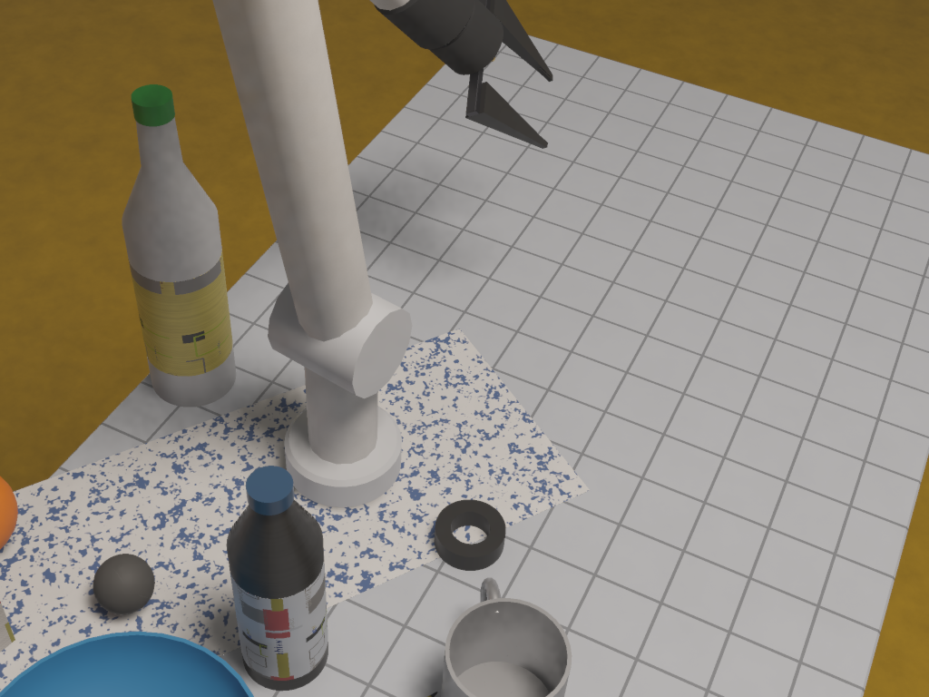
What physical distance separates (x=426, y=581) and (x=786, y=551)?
300 millimetres

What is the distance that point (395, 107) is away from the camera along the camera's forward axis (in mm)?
2558

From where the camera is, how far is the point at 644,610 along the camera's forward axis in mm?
950

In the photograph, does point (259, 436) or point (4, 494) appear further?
point (259, 436)

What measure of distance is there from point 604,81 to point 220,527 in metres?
0.79

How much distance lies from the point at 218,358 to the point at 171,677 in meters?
0.30

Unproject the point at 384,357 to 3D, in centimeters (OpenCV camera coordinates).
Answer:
(-6.1, 0.7, 91.4)

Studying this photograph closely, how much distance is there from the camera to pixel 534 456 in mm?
1056

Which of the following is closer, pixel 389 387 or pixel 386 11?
pixel 386 11

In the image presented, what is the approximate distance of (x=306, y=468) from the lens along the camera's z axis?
0.99 metres

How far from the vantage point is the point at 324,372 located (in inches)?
35.58

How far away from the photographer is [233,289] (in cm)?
118.6

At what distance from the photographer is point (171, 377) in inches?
41.29

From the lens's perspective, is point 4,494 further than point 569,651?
Yes

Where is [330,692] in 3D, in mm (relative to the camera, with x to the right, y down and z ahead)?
(-99, 253, 885)

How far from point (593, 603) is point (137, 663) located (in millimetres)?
349

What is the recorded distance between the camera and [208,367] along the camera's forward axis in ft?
3.44
